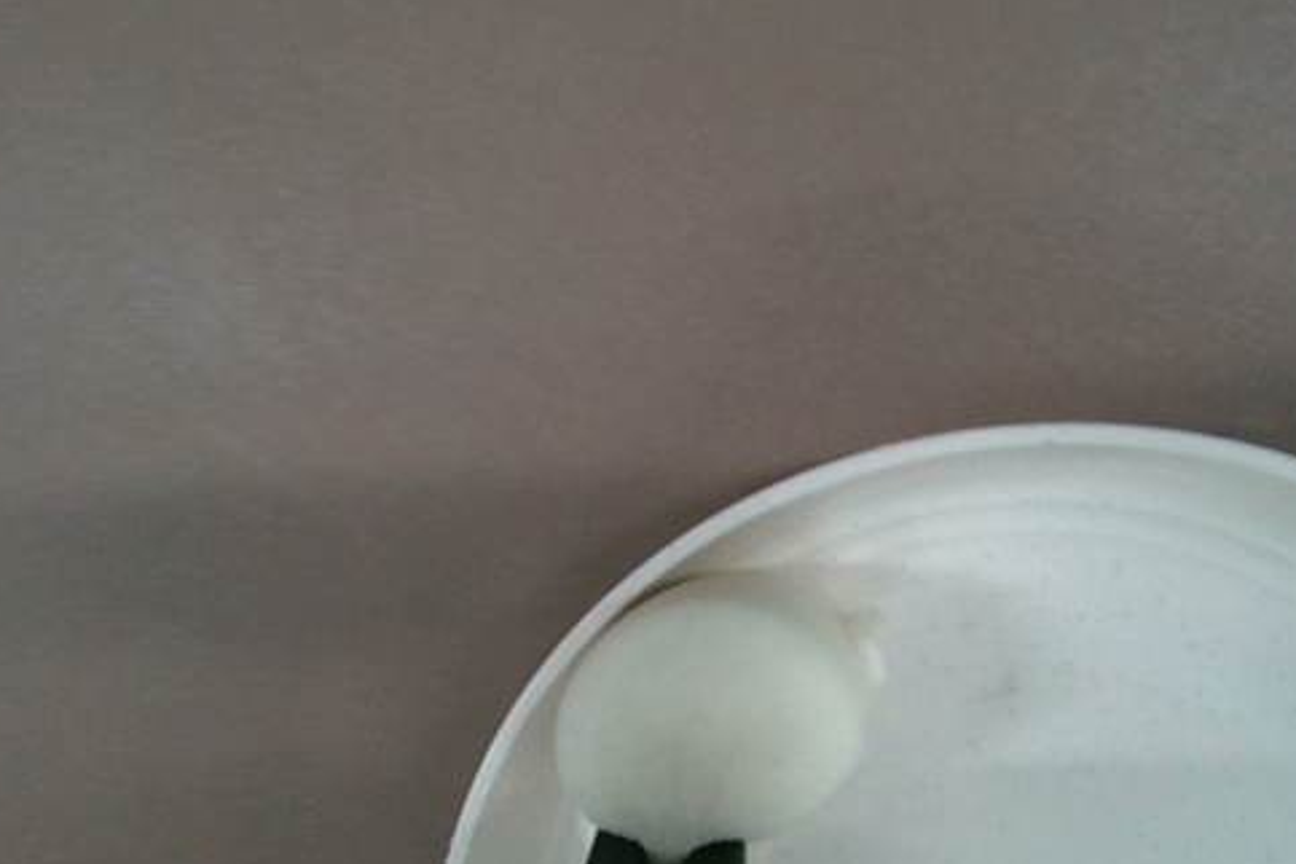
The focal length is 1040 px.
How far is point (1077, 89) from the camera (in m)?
0.161
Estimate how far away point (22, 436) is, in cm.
19.0
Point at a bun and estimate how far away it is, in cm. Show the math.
Location: (712, 715)
Edges: (617, 835), (804, 604)
Apparent size = √((804 - 617)² + (835 - 604)²) = 297 px
Physical size ≈ 4.3 cm
Depth = focal length × physical size / apparent size = 1040 × 4.3 / 297 = 15.1 cm
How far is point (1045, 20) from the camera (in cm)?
16.0
